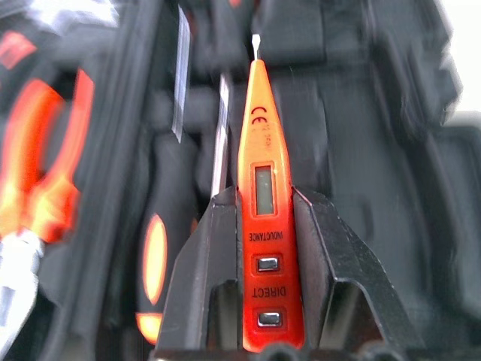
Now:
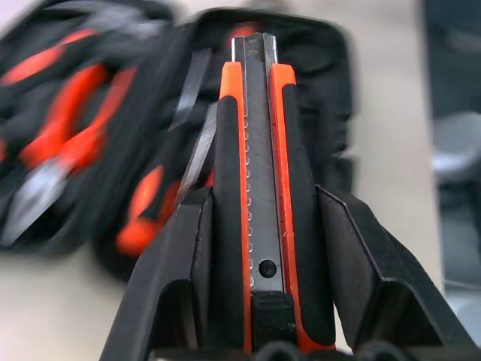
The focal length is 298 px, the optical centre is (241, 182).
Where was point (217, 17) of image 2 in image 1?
out of view
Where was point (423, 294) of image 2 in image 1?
on the gripper
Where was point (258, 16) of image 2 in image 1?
out of view
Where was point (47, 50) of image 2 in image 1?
out of view
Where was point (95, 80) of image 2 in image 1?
[49, 99]
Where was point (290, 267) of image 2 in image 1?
moved
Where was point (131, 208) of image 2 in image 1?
[145, 287]
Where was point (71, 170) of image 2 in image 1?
[44, 248]
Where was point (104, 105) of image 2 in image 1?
[69, 134]
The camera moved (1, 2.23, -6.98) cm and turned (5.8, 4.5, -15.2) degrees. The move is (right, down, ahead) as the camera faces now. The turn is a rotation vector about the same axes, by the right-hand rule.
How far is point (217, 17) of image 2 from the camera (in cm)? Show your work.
Match in image 1: out of view, so can't triangulate
Estimated depth ≈ 25.7 cm
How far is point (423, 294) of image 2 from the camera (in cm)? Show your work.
Match in image 1: it moves with the camera, so can't triangulate
Estimated depth ≈ 5.4 cm
